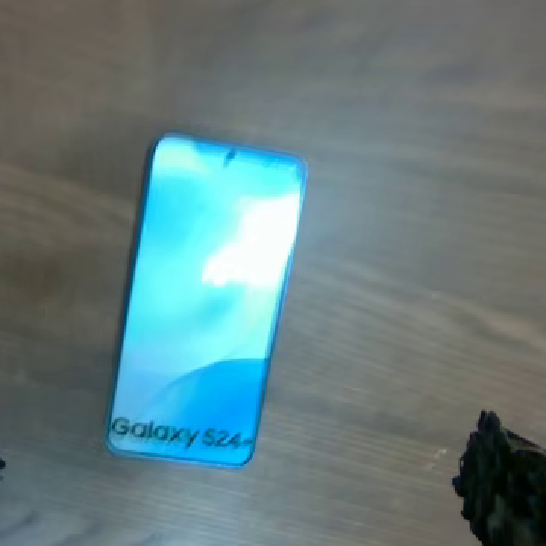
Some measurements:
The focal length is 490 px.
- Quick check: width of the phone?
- 77mm
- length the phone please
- 161mm
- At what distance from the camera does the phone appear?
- 245mm
